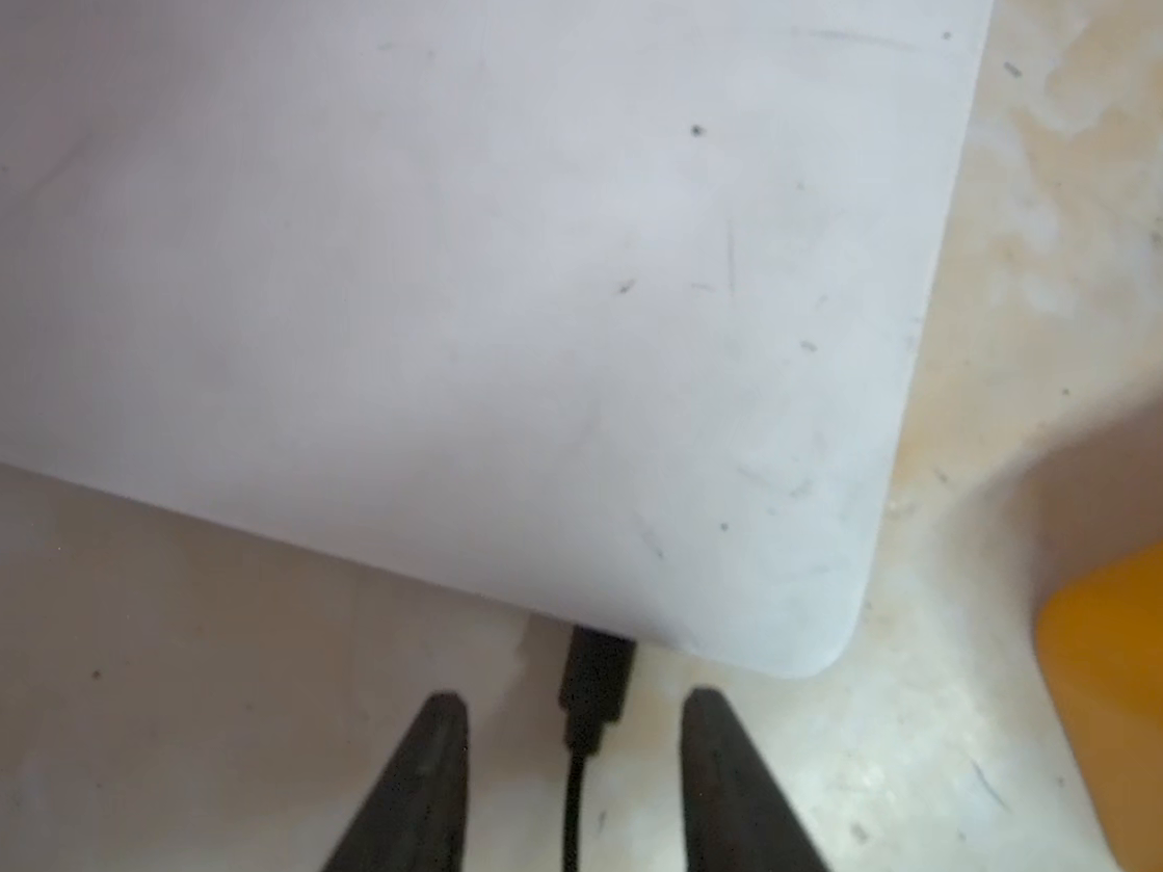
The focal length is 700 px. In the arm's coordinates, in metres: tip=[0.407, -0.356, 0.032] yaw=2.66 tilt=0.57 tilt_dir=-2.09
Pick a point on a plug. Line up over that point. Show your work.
Plug: at (597, 676)
Spot straight below the gripper: (564, 702)
Gap right in the picture ≈ 0.005 m
Gap up in the picture ≈ 0.004 m
Picture right, in the arm's axes = (cos(yaw), sin(yaw)) = (cos(2.66), sin(2.66)) = (-0.886, 0.463)
Picture up, in the arm's axes = (-sin(yaw), cos(yaw)) = (-0.463, -0.886)
Move = gap right × picture right + gap up × picture up = 0.005 × (-0.886, 0.463) + 0.004 × (-0.463, -0.886) = (-0.006, -0.001) m
New position = tip + move = (0.407, -0.356) + (-0.006, -0.001) = (0.401, -0.357) m
Distance to move = √((-0.006)² + (-0.001)²) = 0.006 m
Lined up before moving (within 0.02 m)? 0.006 < 0.02, so yes
